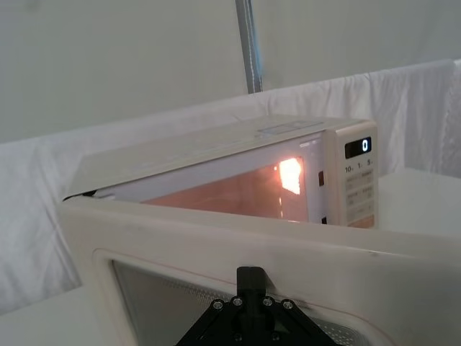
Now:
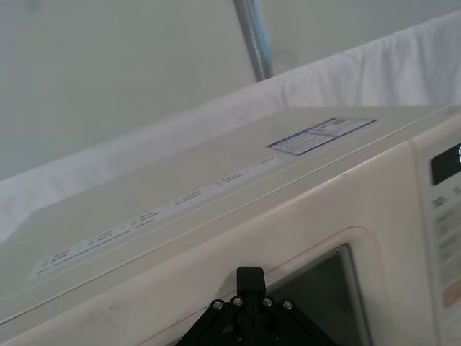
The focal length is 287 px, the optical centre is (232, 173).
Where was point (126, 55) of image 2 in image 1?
[148, 56]
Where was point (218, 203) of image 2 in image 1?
[230, 149]
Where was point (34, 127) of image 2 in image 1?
[64, 101]
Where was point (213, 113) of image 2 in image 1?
[216, 110]
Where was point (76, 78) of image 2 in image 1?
[105, 67]
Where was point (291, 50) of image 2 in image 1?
[278, 74]
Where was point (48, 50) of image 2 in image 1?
[87, 41]
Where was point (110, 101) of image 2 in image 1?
[129, 91]
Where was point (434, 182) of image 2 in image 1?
[346, 157]
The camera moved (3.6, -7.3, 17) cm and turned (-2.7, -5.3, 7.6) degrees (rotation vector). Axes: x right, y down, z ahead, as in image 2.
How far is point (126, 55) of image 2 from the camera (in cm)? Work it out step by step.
In image 1: (148, 56)
Lens distortion: small
With the camera's turn undone = (148, 56) rotated by (2.7, 5.3, -7.6) degrees = (159, 54)
Parallax in x = 159 − 126 = 33 px
Pixels from centre = 159 − 232 = -73 px
Depth = (focal length × move right − pixels from centre × move ahead) ÷ parallax = (287 × 3.6 − (-73) × 17) ÷ 33 = (1033.2 − (-1241)) ÷ 33 = 2274.2 ÷ 33 = 68.9 cm
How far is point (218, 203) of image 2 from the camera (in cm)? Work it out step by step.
In image 1: (230, 149)
Lens distortion: small
With the camera's turn undone = (230, 149) rotated by (2.7, 5.3, -7.6) degrees = (252, 134)
Parallax in y = 134 − 203 = -69 px
Pixels from centre = 134 − 173 = -39 px
Depth = (focal length × move down − pixels from centre × move ahead) ÷ parallax = (287 × (-7.3) − (-39) × 17) ÷ (-69) = (-2095.1 − (-663)) ÷ (-69) = -1432.1 ÷ (-69) = 20.8 cm
